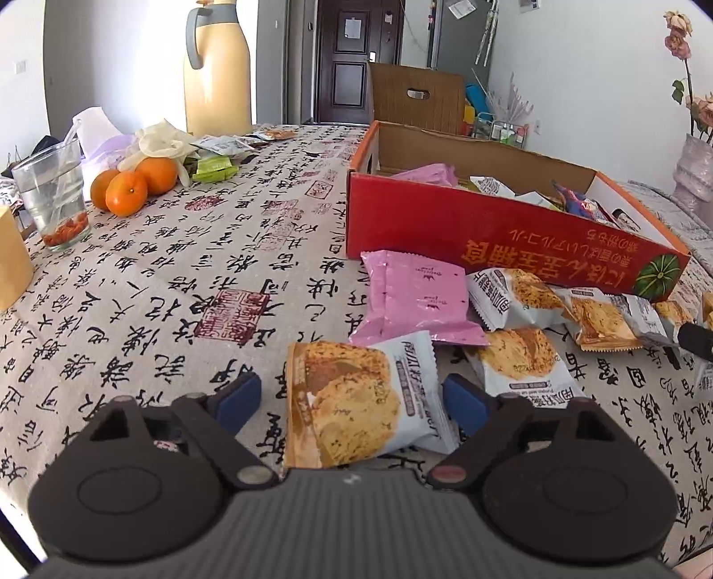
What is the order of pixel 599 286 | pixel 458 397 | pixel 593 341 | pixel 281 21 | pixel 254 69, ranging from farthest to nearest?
pixel 281 21 → pixel 254 69 → pixel 599 286 → pixel 593 341 → pixel 458 397

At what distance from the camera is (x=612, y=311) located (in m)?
0.20

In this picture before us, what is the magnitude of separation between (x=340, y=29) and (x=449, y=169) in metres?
4.76

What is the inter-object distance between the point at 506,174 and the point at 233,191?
352 millimetres

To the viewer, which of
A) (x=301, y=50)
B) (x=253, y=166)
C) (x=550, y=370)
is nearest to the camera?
(x=550, y=370)

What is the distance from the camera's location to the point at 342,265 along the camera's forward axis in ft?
0.81

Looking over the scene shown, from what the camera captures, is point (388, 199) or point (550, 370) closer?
point (550, 370)

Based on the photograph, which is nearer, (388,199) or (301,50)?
(388,199)

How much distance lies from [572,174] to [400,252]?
0.34 meters

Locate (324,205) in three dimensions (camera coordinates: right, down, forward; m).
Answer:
(-0.030, -0.093, 0.332)

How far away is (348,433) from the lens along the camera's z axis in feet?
0.39

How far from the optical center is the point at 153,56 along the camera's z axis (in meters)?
1.97

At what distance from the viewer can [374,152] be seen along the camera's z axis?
36.5cm

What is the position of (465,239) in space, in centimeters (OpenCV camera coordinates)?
(8.0, -4.1, 22.6)

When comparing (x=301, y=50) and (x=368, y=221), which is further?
(x=301, y=50)

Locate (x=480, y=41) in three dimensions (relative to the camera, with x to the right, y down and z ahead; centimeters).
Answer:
(114.3, -230.0, 217.4)

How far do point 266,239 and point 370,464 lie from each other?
0.20 m

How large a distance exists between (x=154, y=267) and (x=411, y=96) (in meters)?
1.18

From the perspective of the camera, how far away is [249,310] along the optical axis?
0.675 ft

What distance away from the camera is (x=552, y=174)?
378 millimetres

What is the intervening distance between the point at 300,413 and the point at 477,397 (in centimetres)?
6.7

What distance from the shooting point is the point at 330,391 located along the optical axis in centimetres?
12.8

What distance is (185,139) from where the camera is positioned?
38.9 centimetres
